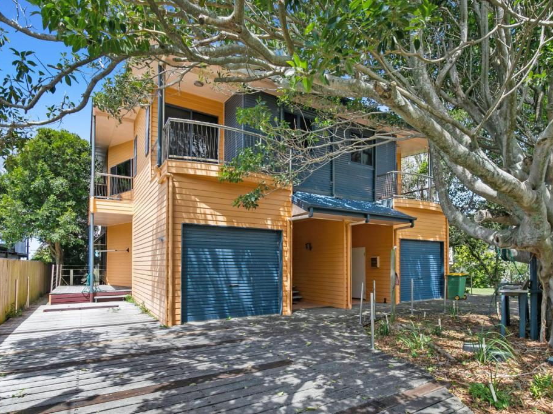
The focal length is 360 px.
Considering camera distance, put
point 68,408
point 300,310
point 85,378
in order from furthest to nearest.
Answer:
point 300,310, point 85,378, point 68,408

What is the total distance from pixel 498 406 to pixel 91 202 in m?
12.9

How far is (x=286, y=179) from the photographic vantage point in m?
9.46

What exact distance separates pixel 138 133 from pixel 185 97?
3.52 metres

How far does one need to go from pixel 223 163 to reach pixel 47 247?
50.1ft

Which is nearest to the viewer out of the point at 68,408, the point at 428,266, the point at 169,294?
the point at 68,408

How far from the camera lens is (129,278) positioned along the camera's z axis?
16.2 metres

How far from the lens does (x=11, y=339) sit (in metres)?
7.30

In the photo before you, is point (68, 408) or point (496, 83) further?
point (496, 83)

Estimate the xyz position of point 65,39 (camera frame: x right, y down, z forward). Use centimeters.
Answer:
(-214, -170, 374)

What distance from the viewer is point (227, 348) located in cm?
654

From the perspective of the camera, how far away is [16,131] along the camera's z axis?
649 centimetres

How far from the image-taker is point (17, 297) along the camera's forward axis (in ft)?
35.0

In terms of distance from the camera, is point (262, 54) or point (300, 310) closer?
point (262, 54)

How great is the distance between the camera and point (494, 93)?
878 cm

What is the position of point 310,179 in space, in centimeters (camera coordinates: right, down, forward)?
(108, -87, 1150)

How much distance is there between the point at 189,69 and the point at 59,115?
2302 millimetres

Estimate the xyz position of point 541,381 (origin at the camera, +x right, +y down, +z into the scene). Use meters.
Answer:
(3.35, 2.21, 4.52)

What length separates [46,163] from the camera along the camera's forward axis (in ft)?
59.5

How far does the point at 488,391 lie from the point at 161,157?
8.38m

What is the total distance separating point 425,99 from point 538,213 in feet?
8.68

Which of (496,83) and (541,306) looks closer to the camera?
(541,306)

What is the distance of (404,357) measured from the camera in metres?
5.93
